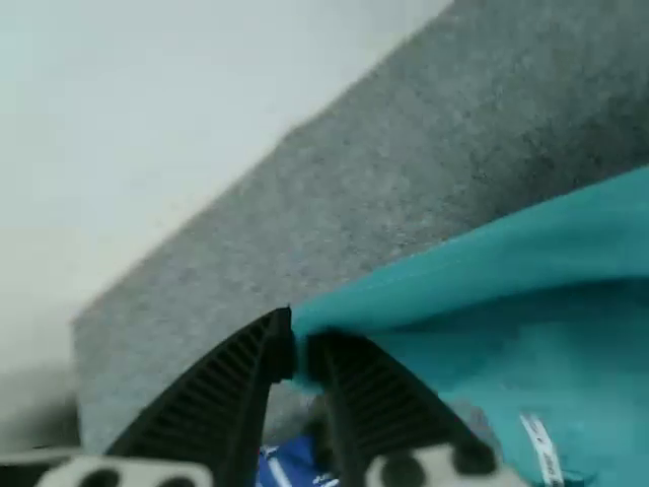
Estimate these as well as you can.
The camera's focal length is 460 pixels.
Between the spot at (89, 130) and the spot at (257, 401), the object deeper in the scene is the spot at (89, 130).
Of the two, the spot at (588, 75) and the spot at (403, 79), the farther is the spot at (403, 79).
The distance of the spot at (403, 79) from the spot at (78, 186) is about 0.325 m.
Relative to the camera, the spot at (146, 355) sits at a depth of 0.492 m.
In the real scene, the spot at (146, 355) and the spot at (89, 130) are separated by 0.237 m, point to point.
